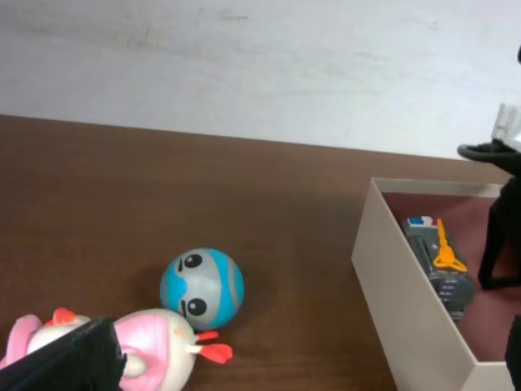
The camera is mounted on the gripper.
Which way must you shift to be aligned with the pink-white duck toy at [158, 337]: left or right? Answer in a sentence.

To reach the pink-white duck toy at [158, 337], the hand has to go left.

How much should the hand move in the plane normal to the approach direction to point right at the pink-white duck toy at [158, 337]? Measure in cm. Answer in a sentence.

The sideways and vertical offset from the gripper's axis to the pink-white duck toy at [158, 337] is 9.2 centimetres to the left and 10.6 centimetres down.

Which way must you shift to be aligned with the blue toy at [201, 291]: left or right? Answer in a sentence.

To reach the blue toy at [201, 291], the hand has to go left.

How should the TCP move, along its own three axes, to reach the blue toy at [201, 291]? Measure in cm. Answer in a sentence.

The TCP reaches the blue toy at [201, 291] after a tool-frame translation of 7.7 centimetres to the left, 10.5 centimetres down and 14.2 centimetres forward.

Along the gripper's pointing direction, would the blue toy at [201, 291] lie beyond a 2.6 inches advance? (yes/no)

Yes.

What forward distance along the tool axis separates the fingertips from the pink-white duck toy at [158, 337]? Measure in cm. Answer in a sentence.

The pink-white duck toy at [158, 337] lies ahead of the gripper tips, along the gripper axis, by 10.2 centimetres.

